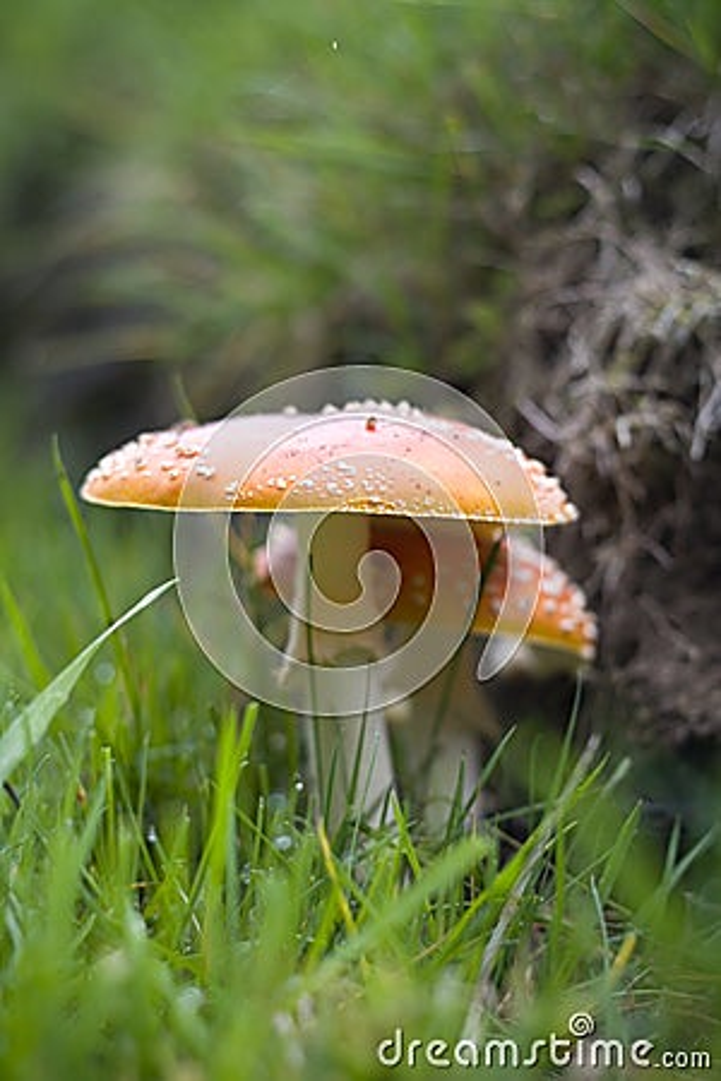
distance from camera to the mushroom stem at pixel (328, 644)? [cm] -> 53.1 centimeters
